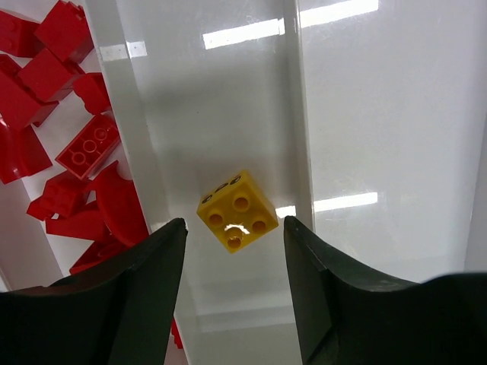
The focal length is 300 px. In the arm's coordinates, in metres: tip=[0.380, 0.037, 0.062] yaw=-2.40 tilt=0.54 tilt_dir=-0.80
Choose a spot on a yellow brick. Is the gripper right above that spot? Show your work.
Yellow brick: pixel (236, 211)
Spot straight below the gripper: (234, 219)
Error right in the image ~ 0.000 m
Error up in the image ~ 0.005 m
Image right, in the arm's axes = (cos(yaw), sin(yaw)) = (cos(-2.40), sin(-2.40)) = (-0.737, -0.675)
Image up, in the arm's axes = (-sin(yaw), cos(yaw)) = (0.675, -0.737)
Move = error right * image right + error up * image up = 0.000 * (-0.737, -0.675) + 0.005 * (0.675, -0.737) = (0.003, -0.004) m
New position = tip + move = (0.380, 0.037) + (0.003, -0.004) = (0.383, 0.033) m
Length of the move = sqrt(0.003**2 + (-0.004)**2) = 0.005 m
Lined up (within 0.02 m)? 0.005 < 0.02, so yes
